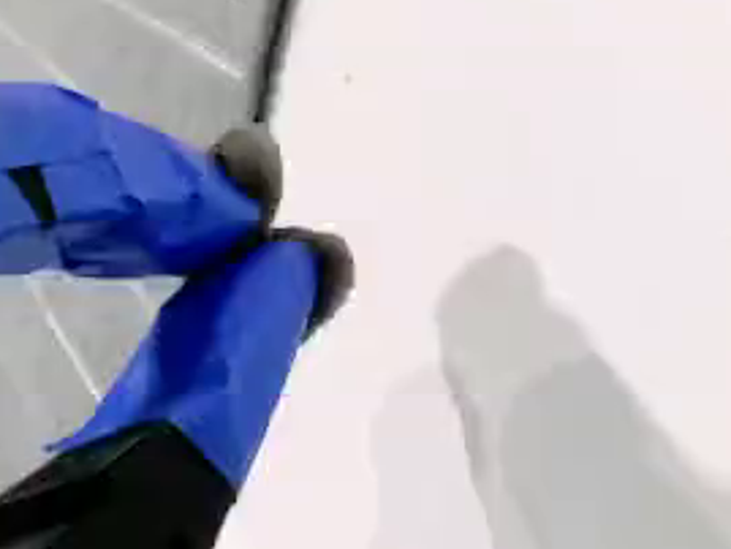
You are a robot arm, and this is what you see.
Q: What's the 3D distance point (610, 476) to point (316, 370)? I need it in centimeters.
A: 6.3 cm
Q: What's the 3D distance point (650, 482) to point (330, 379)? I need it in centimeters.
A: 6.5 cm
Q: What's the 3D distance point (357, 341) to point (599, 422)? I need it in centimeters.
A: 5.0 cm
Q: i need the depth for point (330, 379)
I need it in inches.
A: 7.2 in
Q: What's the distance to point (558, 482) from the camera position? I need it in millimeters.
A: 139 mm
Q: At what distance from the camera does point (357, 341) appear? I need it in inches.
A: 7.0 in
